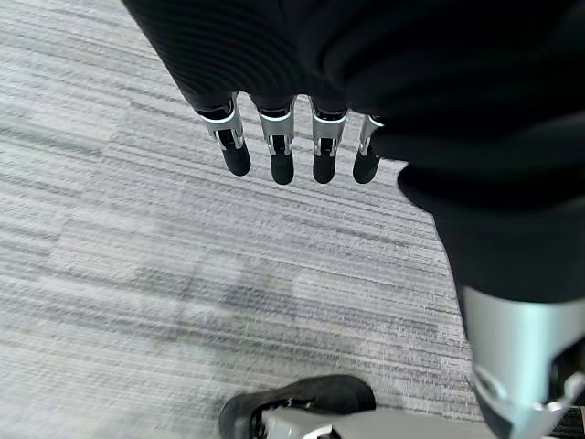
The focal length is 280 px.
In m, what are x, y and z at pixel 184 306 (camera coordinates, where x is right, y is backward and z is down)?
(-0.153, -0.383, 0.095)

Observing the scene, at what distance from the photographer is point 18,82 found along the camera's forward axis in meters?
0.454

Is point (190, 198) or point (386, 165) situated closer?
point (190, 198)

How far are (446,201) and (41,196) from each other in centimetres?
51.7

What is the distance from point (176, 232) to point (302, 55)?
39.1cm

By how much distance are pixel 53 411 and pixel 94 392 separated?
0.044 meters

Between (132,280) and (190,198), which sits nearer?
(132,280)

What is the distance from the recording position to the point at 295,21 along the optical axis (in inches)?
2.46

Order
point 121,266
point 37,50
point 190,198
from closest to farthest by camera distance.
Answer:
point 121,266 < point 190,198 < point 37,50

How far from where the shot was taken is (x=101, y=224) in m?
0.401

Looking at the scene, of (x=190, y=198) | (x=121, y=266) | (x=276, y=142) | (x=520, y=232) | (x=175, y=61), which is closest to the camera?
(x=520, y=232)

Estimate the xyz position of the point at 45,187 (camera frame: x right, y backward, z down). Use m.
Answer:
(-0.358, -0.404, -0.068)

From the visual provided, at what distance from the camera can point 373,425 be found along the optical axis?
7.34 inches

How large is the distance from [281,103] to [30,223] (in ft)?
1.439

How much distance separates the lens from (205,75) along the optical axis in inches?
3.42

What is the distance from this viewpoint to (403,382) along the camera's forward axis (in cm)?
40.4

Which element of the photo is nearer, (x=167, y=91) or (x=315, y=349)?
(x=315, y=349)

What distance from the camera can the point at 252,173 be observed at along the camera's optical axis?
474 mm

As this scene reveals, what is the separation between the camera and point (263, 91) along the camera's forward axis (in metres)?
0.093

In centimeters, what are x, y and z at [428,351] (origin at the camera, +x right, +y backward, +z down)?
(19.2, -42.6, 17.2)

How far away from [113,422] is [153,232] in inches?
9.15

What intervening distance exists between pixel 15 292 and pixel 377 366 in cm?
48.0

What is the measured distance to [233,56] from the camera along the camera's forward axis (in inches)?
3.10
